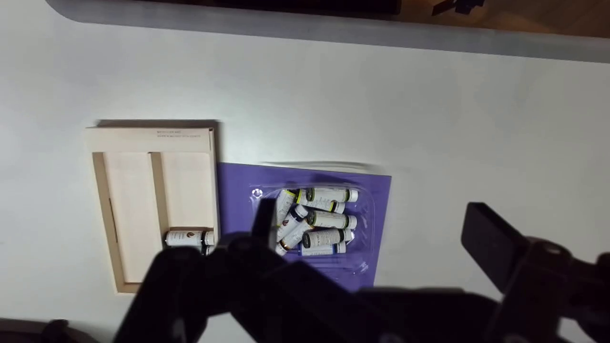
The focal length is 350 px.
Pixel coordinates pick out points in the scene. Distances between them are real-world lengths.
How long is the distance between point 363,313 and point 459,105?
0.521m

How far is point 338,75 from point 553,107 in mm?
335

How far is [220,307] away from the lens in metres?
0.116

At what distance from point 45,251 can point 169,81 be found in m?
0.369

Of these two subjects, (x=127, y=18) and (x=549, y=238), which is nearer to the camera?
(x=127, y=18)

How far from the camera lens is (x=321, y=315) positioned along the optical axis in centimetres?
7.9

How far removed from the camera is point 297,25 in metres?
0.494

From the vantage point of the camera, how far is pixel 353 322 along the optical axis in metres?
0.074

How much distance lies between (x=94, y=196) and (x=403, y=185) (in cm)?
49.9

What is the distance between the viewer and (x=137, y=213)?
567 mm

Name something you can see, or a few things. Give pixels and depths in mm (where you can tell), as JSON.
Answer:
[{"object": "clear container", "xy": [360, 259]}, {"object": "purple sheet", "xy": [238, 196], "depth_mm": 562}, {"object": "tray", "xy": [131, 210], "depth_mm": 566}]

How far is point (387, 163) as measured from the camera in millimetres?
555

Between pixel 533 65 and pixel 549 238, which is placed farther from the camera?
pixel 549 238

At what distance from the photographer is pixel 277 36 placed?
497mm

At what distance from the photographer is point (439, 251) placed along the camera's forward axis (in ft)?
1.989

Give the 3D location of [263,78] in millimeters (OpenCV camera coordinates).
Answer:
(-64, -139, 512)

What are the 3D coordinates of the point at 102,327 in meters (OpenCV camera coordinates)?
(-0.374, 0.283, 0.641)

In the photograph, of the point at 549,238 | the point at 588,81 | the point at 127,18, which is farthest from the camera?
the point at 549,238
